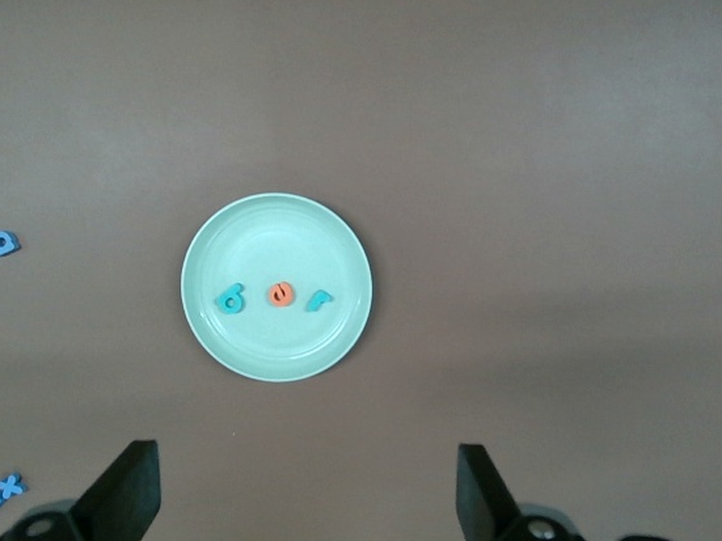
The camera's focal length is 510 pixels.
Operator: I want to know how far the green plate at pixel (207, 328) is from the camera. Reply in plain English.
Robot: From where the picture was taken, the green plate at pixel (207, 328) is about 540 mm away.
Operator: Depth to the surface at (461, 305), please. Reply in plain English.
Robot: Seen from the camera, the surface at (461, 305) lies at a depth of 559 mm.
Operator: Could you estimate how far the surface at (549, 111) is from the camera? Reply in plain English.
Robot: Relative to the camera, the surface at (549, 111) sits at a depth of 535 mm.
